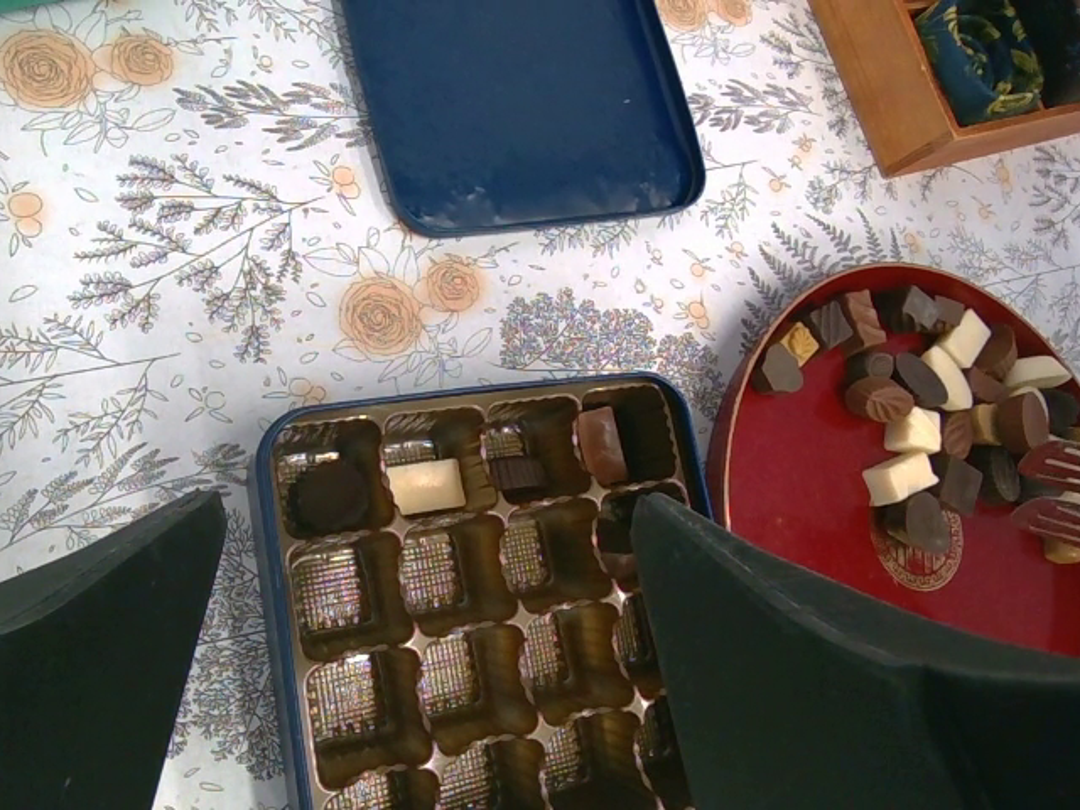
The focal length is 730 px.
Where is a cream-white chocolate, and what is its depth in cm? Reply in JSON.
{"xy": [900, 476], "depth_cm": 39.5}
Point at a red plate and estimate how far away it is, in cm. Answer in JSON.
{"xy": [795, 451], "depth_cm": 39.4}
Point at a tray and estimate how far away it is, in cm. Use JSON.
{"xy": [532, 125], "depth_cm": 38.6}
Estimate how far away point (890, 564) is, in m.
0.40
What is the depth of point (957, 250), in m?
0.47
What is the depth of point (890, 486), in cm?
39.4
